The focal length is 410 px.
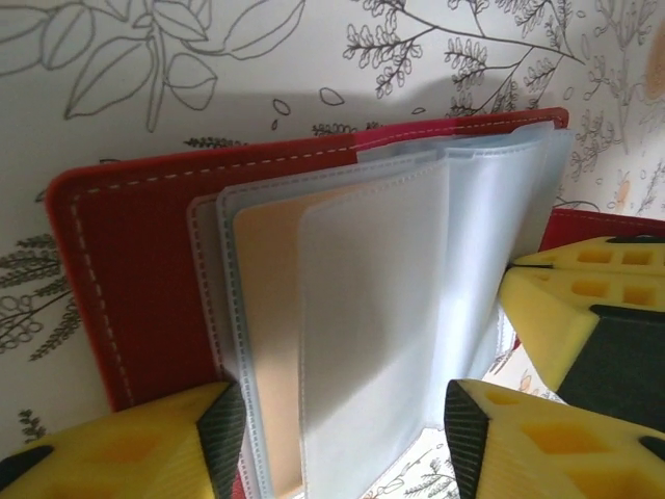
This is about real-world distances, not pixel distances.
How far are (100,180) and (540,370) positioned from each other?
13.6 centimetres

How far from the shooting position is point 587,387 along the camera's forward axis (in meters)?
0.12

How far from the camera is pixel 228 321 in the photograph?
87mm

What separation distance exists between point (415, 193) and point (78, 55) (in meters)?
0.07

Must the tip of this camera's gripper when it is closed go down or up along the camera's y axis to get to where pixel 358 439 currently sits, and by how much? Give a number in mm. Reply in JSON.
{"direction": "down", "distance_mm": 22}

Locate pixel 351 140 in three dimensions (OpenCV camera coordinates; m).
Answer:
(0.004, -0.026, 0.096)

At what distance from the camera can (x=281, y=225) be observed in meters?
0.09

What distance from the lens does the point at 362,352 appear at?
4.24 inches

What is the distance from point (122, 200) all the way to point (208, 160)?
17 millimetres

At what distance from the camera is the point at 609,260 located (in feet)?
0.46

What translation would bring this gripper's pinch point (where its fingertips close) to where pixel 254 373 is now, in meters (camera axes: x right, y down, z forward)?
(-0.021, -0.006, 0.001)

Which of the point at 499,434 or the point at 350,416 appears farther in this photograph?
the point at 350,416

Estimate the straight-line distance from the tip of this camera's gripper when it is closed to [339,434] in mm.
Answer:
25

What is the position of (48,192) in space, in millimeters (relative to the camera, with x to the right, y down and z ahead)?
(-47, -9, 65)

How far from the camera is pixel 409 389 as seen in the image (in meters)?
0.13

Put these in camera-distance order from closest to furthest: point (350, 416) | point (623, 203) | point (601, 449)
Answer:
point (601, 449), point (350, 416), point (623, 203)

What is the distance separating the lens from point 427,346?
0.13m

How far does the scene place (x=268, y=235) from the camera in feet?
0.27

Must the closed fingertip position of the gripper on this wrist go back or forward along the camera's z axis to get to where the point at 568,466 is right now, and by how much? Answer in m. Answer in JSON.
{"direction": "back", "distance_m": 0.037}

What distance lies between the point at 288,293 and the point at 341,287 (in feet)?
0.04

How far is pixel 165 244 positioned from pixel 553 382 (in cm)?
12.4

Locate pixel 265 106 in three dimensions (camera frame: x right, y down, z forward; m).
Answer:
(-0.015, -0.030, 0.084)

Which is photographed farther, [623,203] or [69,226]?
[623,203]

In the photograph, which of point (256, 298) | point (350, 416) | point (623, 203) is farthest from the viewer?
point (623, 203)

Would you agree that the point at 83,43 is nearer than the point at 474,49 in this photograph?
Yes

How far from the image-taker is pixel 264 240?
84 millimetres

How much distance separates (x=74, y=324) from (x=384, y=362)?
78 millimetres
